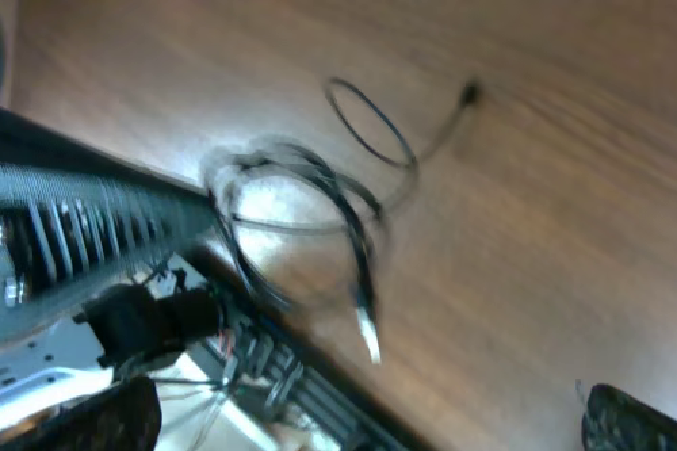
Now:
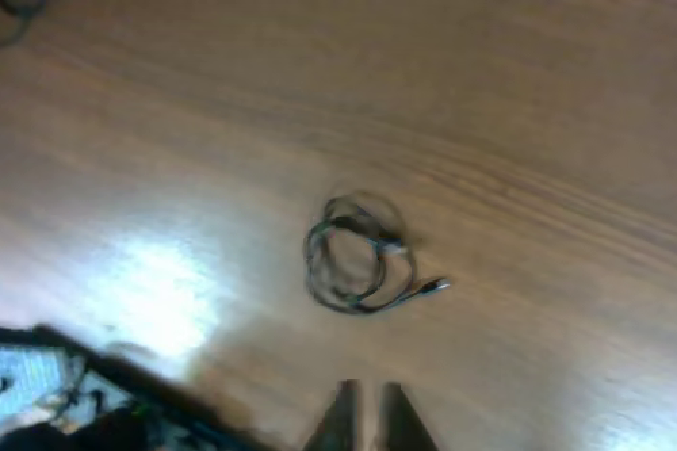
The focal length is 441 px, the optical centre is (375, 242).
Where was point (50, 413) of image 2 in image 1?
[142, 278]
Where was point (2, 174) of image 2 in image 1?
[124, 59]
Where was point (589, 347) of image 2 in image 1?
[670, 318]
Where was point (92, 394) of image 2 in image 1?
[176, 272]
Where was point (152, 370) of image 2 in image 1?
[229, 262]
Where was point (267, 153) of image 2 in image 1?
[367, 64]
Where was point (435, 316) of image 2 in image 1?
[507, 256]
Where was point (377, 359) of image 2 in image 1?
[439, 289]
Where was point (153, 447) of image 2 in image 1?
[222, 329]
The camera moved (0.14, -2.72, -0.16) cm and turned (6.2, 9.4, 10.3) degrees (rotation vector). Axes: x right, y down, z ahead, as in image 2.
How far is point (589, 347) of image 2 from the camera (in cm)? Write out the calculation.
Match in image 1: (670, 318)
Lens distortion: small
With the camera's turn undone = (670, 318) rotated by (-6.2, -9.4, -10.3) degrees = (591, 314)
Shift in y = 314 - 347 = -33 px
Pixels from centre = 314 - 242 = 72 px
Depth = (focal length * move down - pixels from centre * move ahead) / shift = (441 * (-2.72) - 72 * (-0.16)) / (-33) = (-1199.52 - (-11.52)) / (-33) = -1188 / (-33) = 36.0 cm
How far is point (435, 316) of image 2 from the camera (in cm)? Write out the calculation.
Match in image 1: (507, 256)
Lens distortion: small
With the camera's turn undone = (507, 256) rotated by (-6.2, -9.4, -10.3) degrees = (437, 286)
Shift in y = 286 - 316 = -30 px
Pixels from centre = 286 - 242 = 44 px
Depth = (focal length * move down - pixels from centre * move ahead) / shift = (441 * (-2.72) - 44 * (-0.16)) / (-30) = (-1199.52 - (-7.04)) / (-30) = -1192.48 / (-30) = 39.7 cm
